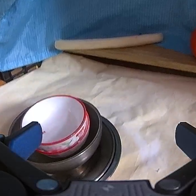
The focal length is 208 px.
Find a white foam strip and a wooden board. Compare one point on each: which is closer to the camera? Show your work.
White foam strip: at (108, 43), depth ≈ 43.1 cm
Wooden board: at (162, 58), depth ≈ 37.8 cm
Compare the depths: 37.8 < 43.1
Closer to the camera: wooden board
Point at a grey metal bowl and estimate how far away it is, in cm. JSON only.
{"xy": [91, 152], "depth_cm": 22.5}
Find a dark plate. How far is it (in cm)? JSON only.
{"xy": [113, 155], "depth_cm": 24.0}
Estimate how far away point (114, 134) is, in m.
0.272
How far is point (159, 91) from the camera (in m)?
0.389
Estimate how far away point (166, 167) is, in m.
0.241
